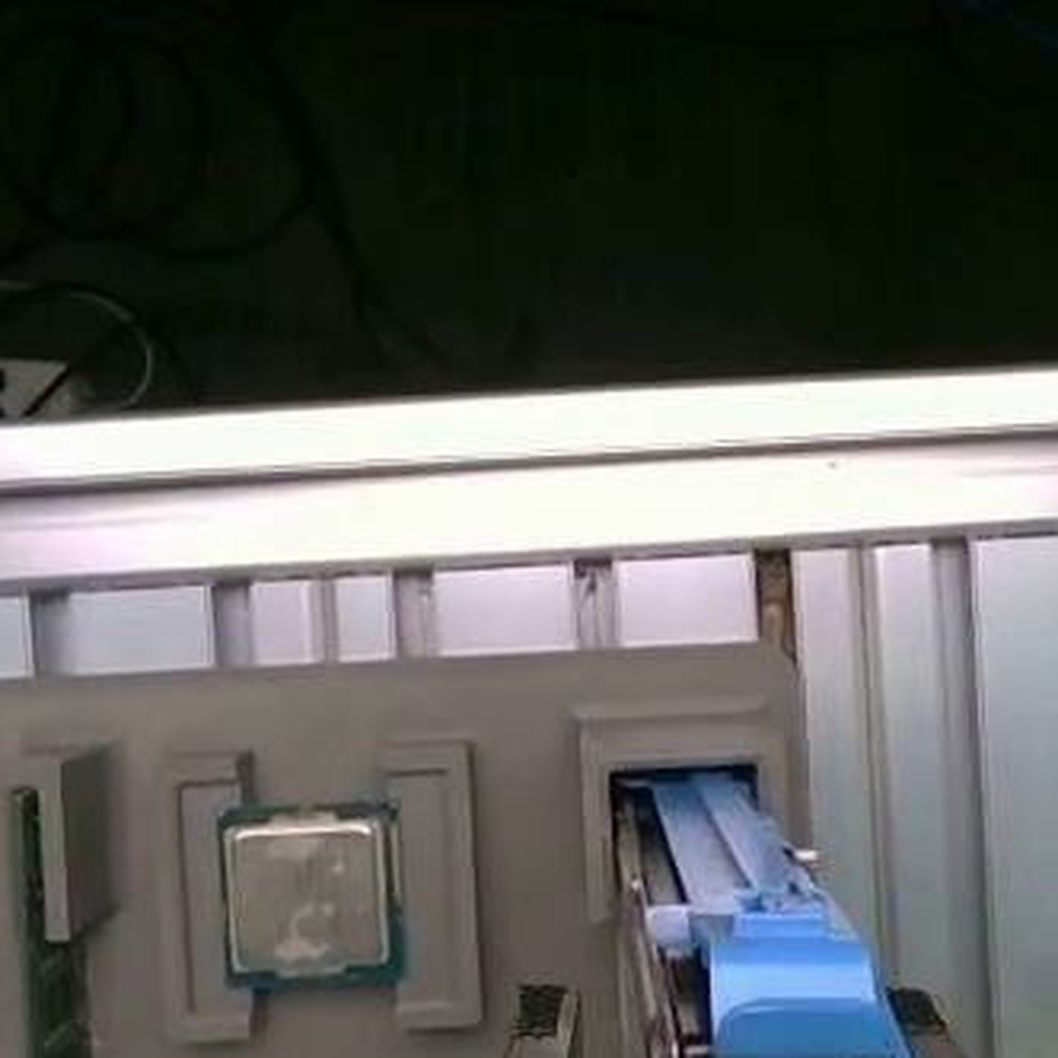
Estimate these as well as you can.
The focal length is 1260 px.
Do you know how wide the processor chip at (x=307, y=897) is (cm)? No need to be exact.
4
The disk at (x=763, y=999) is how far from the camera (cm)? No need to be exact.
12
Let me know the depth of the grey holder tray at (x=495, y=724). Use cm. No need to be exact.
27
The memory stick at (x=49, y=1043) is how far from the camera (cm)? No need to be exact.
25
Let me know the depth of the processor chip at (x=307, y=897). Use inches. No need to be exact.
10
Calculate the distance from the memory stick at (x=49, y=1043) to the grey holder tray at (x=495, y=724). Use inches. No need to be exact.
4
